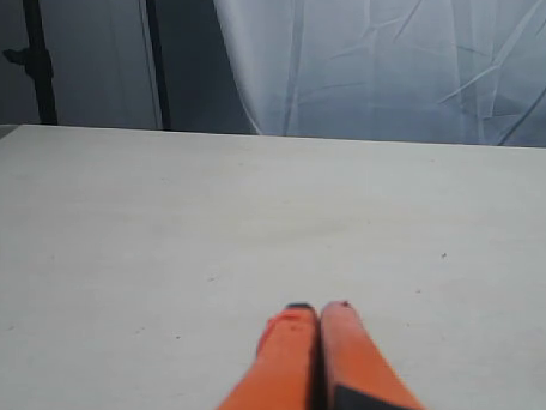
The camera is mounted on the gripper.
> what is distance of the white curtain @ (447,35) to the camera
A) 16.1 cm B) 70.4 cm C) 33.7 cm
B)
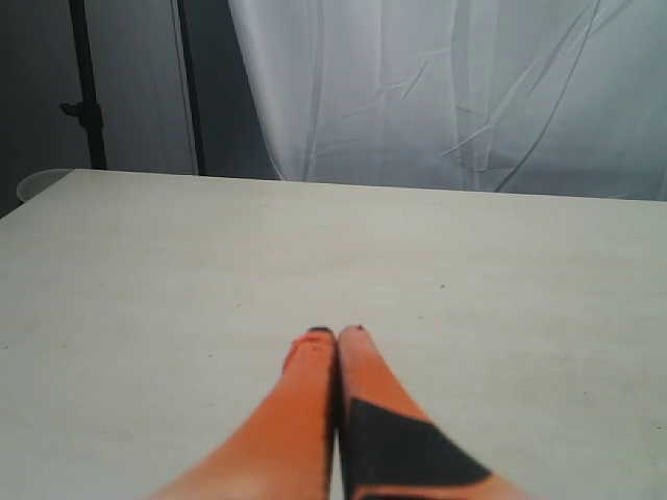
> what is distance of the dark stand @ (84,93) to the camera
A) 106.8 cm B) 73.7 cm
B)
